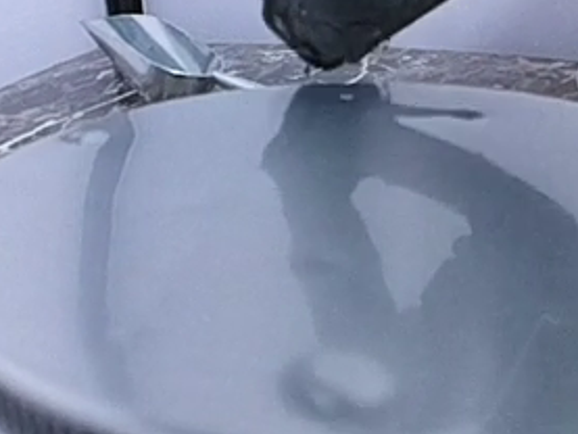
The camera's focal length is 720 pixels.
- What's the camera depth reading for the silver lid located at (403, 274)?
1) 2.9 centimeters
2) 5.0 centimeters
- 2) 5.0 centimeters
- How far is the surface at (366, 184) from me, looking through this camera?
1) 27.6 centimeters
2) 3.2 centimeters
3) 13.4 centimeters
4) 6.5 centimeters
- 4) 6.5 centimeters
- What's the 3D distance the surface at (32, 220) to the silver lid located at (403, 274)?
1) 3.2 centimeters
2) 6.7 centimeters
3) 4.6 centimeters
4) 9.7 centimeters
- 1) 3.2 centimeters
